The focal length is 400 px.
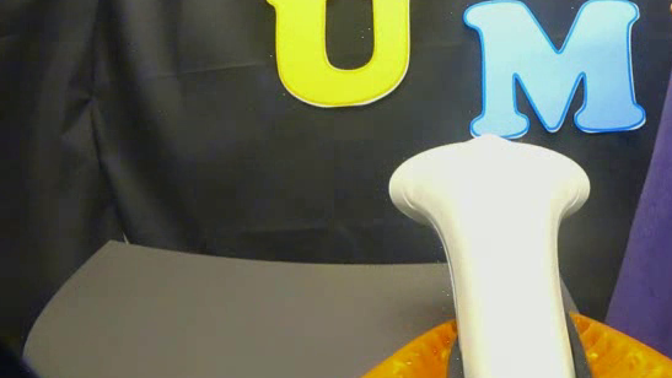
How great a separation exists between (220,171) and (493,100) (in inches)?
23.76

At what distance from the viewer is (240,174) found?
0.874 meters

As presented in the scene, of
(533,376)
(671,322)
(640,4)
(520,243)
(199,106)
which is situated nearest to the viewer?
(533,376)

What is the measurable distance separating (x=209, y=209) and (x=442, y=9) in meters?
0.697

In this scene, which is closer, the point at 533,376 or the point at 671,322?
the point at 533,376

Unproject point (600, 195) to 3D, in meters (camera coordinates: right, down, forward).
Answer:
(0.536, 0.027, 0.701)

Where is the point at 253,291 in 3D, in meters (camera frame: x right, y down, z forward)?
(-0.081, 0.101, 0.347)

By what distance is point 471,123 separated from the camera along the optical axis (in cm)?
75.5

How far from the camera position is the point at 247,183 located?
0.879 m

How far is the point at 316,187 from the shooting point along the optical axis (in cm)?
86.8

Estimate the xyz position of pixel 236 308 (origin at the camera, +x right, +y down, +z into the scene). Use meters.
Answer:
(-0.094, 0.113, 0.326)

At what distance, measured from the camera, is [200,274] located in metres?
0.382

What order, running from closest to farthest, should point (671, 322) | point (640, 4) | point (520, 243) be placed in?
point (520, 243) < point (671, 322) < point (640, 4)

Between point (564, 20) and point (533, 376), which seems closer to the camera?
point (533, 376)

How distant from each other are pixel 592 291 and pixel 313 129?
0.751 meters

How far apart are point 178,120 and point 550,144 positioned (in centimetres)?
79.8

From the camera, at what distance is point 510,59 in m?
0.677

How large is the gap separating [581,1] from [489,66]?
24.7cm

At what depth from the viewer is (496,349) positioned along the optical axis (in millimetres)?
105

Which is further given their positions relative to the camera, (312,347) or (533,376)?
(312,347)

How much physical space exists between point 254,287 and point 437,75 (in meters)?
0.592

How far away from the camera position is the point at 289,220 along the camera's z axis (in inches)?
35.44

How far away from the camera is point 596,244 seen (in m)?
0.734
